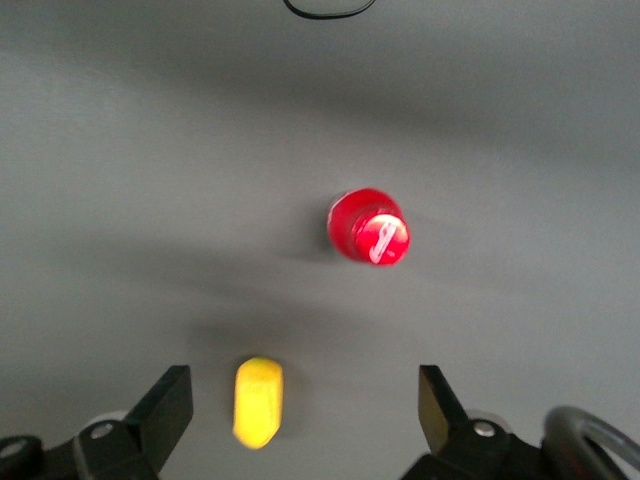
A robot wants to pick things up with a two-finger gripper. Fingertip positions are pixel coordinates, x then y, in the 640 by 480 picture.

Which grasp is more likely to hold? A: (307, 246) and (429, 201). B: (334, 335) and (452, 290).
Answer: A

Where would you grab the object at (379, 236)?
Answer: [[325, 241], [412, 208]]

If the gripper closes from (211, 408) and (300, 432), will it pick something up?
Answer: Yes

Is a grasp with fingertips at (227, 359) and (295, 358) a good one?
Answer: No

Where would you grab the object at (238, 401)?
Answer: [[226, 398], [294, 398]]

